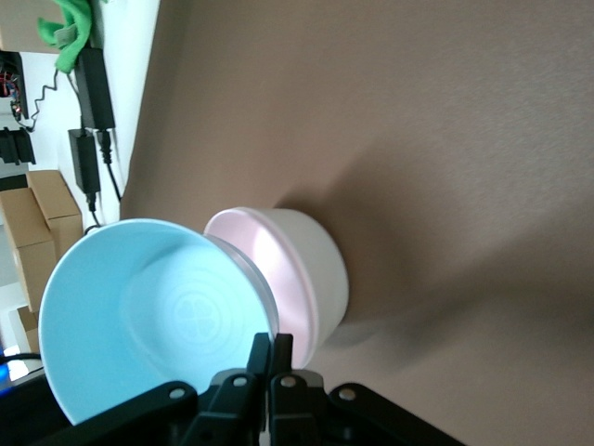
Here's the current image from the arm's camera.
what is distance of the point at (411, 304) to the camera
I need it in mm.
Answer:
The depth is 217 mm.
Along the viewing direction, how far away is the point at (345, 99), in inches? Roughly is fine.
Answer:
Estimated at 9 in.
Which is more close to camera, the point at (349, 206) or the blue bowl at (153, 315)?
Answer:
The blue bowl at (153, 315) is closer to the camera.
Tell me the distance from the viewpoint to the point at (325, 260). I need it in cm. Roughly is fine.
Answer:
Looks like 23 cm.
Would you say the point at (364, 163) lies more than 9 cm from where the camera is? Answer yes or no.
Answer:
Yes
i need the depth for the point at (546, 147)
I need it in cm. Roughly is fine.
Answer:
Approximately 15 cm.
